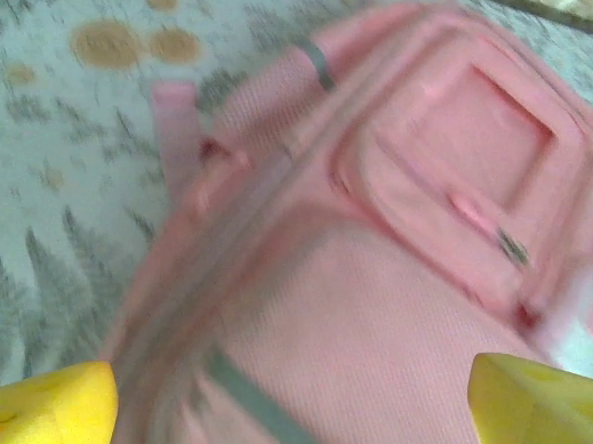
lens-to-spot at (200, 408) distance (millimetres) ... 154
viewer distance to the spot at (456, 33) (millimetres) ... 282
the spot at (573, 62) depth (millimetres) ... 440
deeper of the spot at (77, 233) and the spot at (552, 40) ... spot at (552, 40)
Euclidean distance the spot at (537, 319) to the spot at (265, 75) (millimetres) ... 181
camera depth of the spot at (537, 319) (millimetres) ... 215
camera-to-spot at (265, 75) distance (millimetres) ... 234
